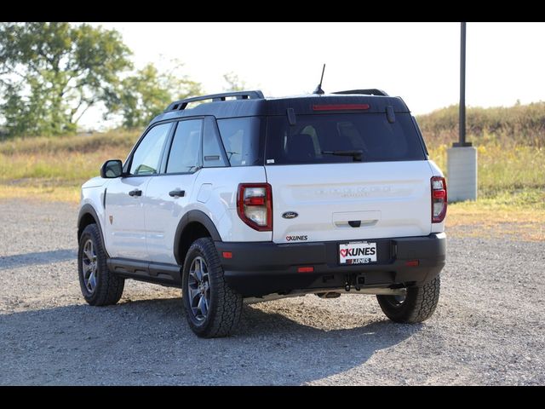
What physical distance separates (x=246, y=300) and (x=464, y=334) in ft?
5.99

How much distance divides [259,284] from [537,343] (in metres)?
2.24

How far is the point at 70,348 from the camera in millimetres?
8102

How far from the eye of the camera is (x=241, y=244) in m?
7.76

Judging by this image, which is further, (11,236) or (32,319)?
(11,236)

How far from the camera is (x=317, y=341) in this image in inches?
319

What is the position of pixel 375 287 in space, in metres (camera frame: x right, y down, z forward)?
(0.84, 0.68, 8.23)

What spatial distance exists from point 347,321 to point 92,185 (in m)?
3.34

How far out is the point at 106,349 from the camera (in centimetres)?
800

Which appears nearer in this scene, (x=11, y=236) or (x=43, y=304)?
(x=43, y=304)

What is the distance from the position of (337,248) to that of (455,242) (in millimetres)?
9180

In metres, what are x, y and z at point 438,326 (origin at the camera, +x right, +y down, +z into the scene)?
(1.43, 1.06, 8.66)

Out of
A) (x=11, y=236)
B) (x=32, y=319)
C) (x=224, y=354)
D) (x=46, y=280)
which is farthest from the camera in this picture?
(x=11, y=236)

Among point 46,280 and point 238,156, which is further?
point 46,280

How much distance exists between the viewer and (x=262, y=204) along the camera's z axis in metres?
7.70

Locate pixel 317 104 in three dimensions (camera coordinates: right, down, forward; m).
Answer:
(0.36, -0.82, 8.16)

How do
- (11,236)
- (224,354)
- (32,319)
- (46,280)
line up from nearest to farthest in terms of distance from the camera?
(224,354) → (32,319) → (46,280) → (11,236)

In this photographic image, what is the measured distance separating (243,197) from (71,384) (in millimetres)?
1967

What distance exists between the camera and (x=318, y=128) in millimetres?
8133

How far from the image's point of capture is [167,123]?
31.1ft

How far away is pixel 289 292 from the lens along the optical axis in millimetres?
8016

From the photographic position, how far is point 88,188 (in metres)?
10.8

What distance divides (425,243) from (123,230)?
323 centimetres
